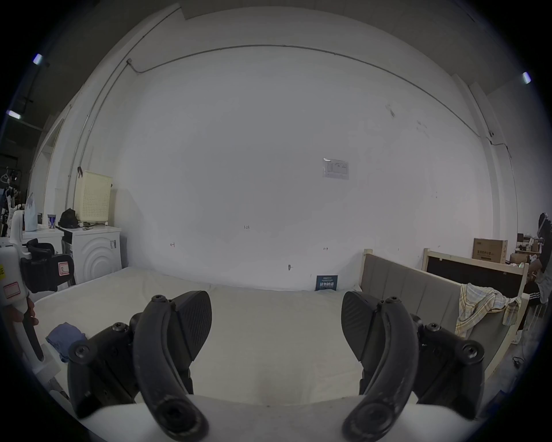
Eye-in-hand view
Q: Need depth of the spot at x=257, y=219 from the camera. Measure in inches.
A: Approx. 47.6 in
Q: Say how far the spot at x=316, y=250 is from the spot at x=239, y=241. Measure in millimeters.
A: Approx. 582 mm
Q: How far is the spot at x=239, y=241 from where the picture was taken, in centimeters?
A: Approx. 120.3 cm
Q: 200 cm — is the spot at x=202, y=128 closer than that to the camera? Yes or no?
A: Yes
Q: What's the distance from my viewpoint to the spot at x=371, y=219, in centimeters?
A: Approx. 122.2 cm
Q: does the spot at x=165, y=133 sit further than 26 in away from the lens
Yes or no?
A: Yes
